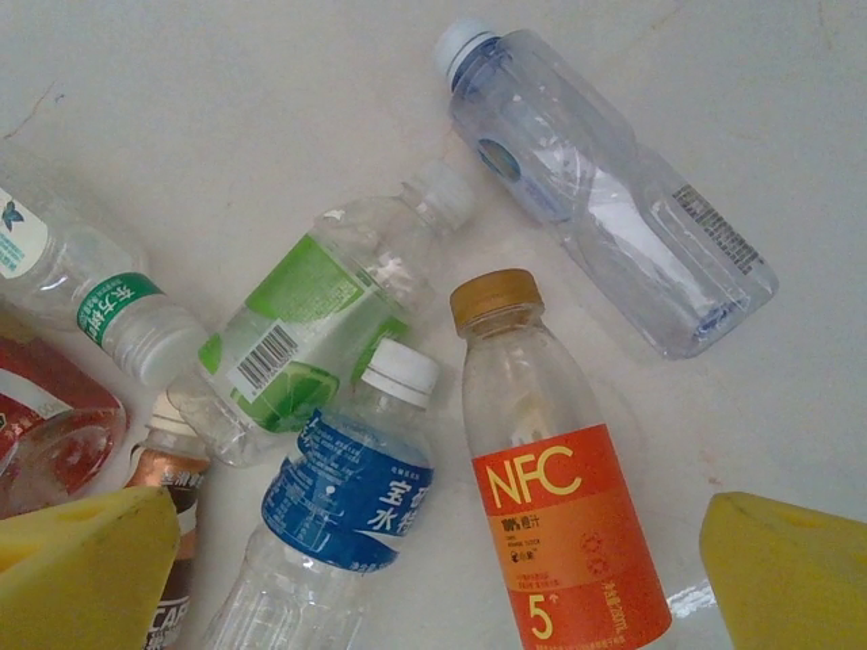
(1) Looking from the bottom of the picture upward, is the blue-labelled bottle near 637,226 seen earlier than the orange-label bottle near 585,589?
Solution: no
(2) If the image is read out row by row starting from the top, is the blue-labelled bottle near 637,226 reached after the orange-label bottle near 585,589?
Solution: no
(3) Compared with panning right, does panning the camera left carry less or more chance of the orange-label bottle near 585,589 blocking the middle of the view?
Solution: less
